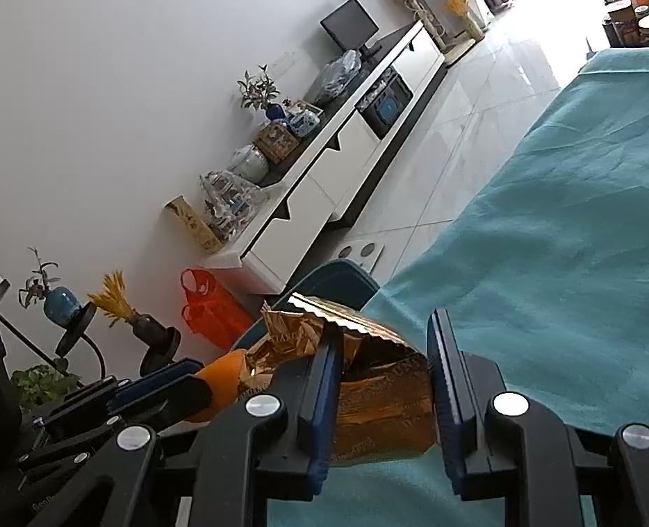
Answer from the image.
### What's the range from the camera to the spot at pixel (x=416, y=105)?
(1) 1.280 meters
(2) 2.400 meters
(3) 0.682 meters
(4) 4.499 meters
2

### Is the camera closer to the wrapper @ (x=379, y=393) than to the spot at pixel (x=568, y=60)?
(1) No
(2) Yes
2

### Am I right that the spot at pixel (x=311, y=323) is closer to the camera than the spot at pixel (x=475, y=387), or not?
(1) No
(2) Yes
1

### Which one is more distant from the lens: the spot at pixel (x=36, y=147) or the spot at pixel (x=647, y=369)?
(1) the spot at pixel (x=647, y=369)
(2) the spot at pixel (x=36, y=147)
2

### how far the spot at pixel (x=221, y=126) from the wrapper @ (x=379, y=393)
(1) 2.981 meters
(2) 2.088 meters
2

